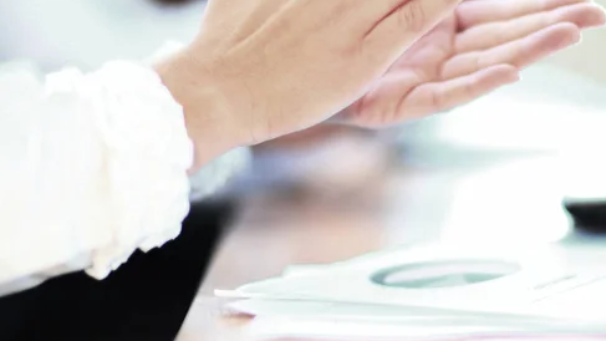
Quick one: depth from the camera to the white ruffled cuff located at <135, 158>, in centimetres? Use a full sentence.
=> The white ruffled cuff located at <135, 158> lies at roughly 67.3 centimetres from the camera.
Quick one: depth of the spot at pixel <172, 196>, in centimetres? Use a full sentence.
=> The spot at pixel <172, 196> lies at roughly 68.0 centimetres from the camera.
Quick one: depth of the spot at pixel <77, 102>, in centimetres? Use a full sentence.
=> The spot at pixel <77, 102> lies at roughly 68.4 centimetres from the camera.
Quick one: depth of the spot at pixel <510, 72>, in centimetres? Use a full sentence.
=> The spot at pixel <510, 72> lies at roughly 79.4 centimetres from the camera.
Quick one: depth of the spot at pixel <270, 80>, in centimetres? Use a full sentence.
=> The spot at pixel <270, 80> lies at roughly 73.0 centimetres from the camera.
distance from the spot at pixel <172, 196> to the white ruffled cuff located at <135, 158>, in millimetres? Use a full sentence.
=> The distance separating the spot at pixel <172, 196> and the white ruffled cuff located at <135, 158> is roughly 26 millimetres.
